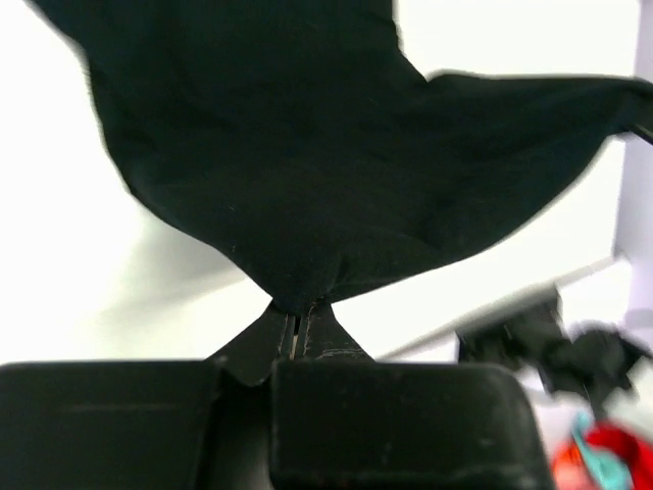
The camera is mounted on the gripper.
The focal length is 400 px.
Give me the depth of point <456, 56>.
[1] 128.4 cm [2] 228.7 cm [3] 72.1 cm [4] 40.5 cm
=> [4] 40.5 cm
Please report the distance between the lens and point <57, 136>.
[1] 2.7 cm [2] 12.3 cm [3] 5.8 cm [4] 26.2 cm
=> [4] 26.2 cm
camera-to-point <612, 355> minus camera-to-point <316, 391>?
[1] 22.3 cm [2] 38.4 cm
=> [2] 38.4 cm
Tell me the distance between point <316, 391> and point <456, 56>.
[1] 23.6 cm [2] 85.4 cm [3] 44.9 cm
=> [3] 44.9 cm
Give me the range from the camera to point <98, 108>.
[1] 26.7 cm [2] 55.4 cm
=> [1] 26.7 cm
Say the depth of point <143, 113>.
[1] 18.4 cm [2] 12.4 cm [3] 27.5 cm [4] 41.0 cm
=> [3] 27.5 cm
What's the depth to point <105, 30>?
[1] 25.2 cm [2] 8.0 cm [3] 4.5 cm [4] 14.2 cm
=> [1] 25.2 cm
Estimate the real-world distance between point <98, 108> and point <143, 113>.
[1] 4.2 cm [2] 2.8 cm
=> [2] 2.8 cm
